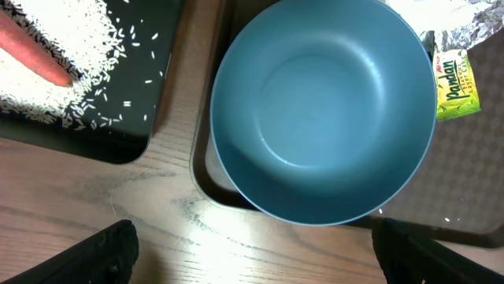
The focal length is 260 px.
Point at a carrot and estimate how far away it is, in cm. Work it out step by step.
Location: (20, 46)
Endpoints: (22, 63), (38, 45)
Span in pixels = √((38 - 22)² + (63 - 45)²) = 24 px
Physical span ≈ 2.0 cm
Distance from the camera = focal length × physical span / span in pixels = 260 × 2.0 / 24 = 21.7 cm
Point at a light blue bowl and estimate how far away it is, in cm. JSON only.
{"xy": [323, 115], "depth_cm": 27.1}
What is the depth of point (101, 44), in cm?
23.4
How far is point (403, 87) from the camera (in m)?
0.245
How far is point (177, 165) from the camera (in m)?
0.267
